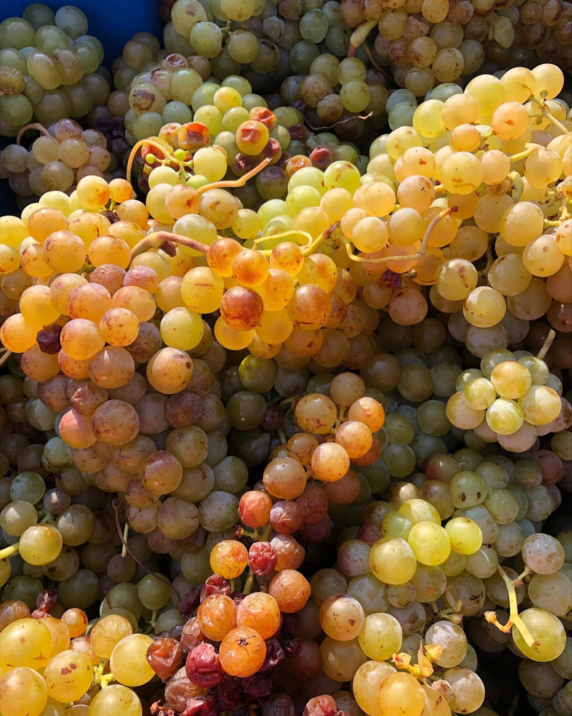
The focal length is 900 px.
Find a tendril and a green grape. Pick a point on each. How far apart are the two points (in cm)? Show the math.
Tendril: at (129, 552), depth ≈ 28.4 cm
Green grape: at (540, 635), depth ≈ 26.2 cm
Offset across the image ≈ 12.5 cm
Depth offset = 28.4 − 26.2 = 2.2 cm
Straight-line distance = √(offset across the image² + depth offset²) = √(12.5² + 2.2²) = 12.7 cm
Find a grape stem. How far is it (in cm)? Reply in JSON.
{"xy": [403, 257], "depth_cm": 26.9}
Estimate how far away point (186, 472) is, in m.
0.278
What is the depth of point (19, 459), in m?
0.309
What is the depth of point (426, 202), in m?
0.278
